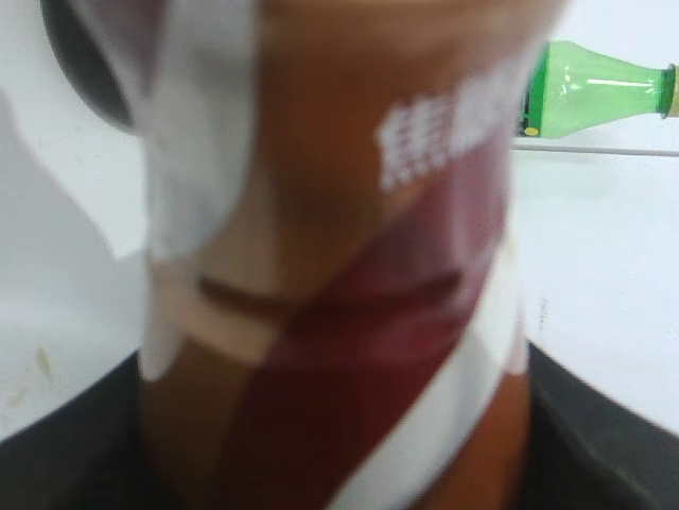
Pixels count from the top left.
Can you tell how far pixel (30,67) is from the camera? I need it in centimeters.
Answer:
15.7
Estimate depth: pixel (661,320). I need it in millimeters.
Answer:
294
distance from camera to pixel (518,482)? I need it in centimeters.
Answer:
7.9
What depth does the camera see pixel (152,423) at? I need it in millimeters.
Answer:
77
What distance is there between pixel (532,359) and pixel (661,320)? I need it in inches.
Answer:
9.8
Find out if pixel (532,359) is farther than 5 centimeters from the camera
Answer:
yep
